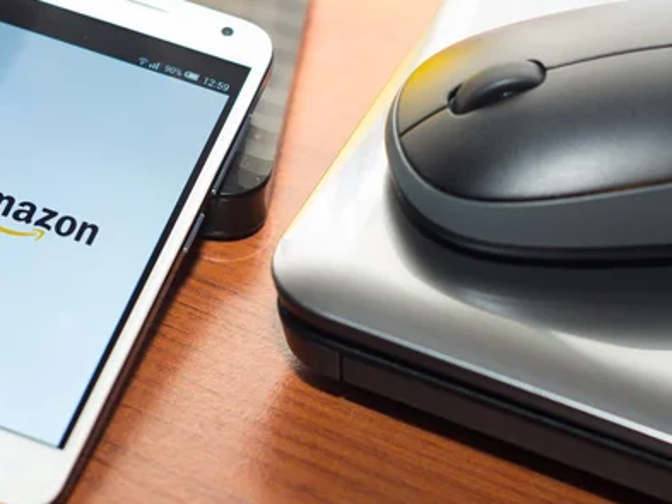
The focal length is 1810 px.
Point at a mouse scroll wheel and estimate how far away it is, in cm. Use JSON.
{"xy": [496, 84], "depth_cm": 38.0}
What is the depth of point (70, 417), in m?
0.389
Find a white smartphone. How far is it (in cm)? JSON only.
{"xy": [16, 245], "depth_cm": 41.0}
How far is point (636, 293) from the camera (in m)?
0.380
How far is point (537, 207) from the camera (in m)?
0.368
